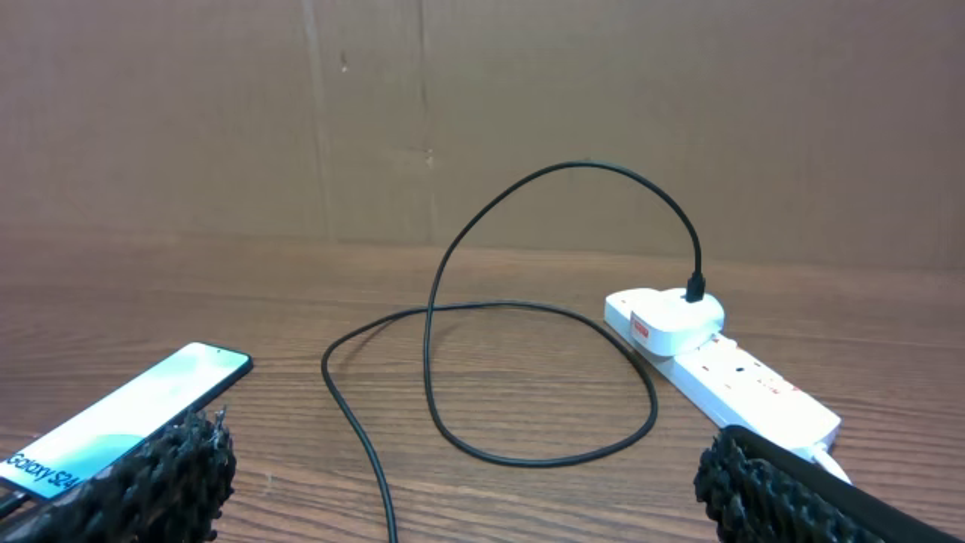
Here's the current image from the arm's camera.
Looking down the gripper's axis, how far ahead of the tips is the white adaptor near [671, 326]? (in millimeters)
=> The white adaptor near [671, 326]: 249 millimeters.
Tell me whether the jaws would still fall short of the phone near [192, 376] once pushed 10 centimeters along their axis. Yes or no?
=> yes
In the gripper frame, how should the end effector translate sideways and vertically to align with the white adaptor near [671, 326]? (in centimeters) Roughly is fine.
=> Move 15 centimeters right and 12 centimeters down.
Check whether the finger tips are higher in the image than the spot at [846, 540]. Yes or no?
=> Yes.
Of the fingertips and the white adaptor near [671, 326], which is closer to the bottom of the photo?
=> The fingertips are nearer the bottom of the photo than the white adaptor near [671, 326].
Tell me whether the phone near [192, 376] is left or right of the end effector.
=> For the phone near [192, 376], it's left.
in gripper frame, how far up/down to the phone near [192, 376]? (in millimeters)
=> It's 174 millimeters down in the gripper's frame.
